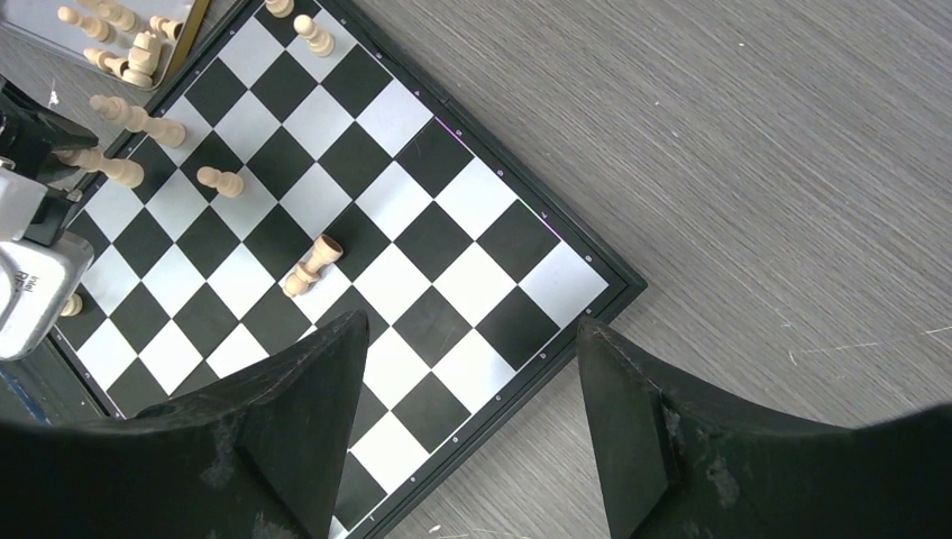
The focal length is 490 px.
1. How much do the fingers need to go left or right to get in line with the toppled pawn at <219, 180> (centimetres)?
Left: 15.5 centimetres.
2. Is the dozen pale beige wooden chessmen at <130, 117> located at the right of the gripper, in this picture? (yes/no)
No.
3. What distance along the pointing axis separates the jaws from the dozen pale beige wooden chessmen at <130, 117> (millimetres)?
168 millimetres.
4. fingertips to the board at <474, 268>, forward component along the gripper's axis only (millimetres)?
99 millimetres.
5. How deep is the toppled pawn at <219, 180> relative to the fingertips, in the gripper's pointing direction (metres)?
0.147 metres.
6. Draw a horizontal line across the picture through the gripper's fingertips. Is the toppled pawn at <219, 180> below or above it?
Above.
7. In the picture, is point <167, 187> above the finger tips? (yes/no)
Yes.
